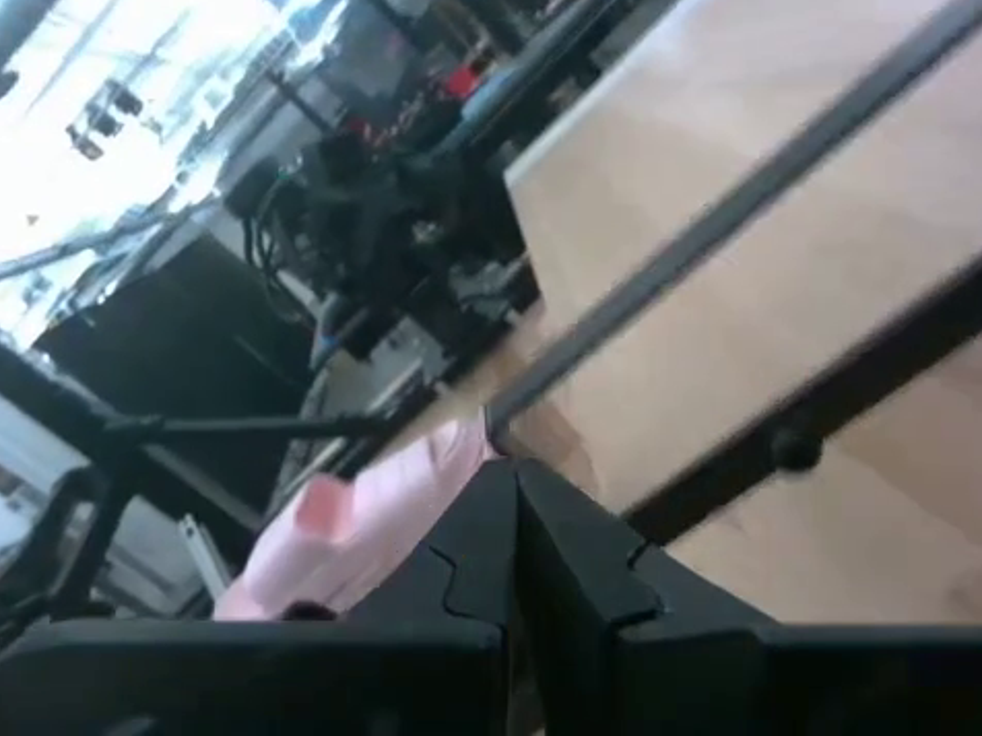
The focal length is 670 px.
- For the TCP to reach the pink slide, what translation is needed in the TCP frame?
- left: 3 in, then down: 9 in, then forward: 13 in
